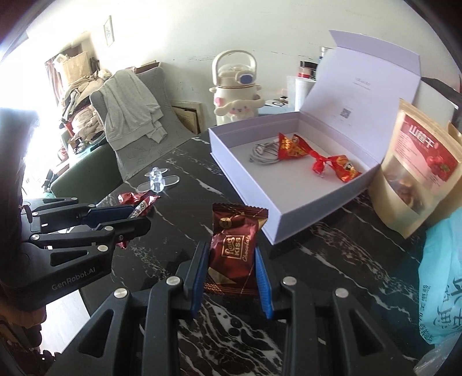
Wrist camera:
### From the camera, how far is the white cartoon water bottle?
30.7 centimeters

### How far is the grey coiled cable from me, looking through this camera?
32.6 centimeters

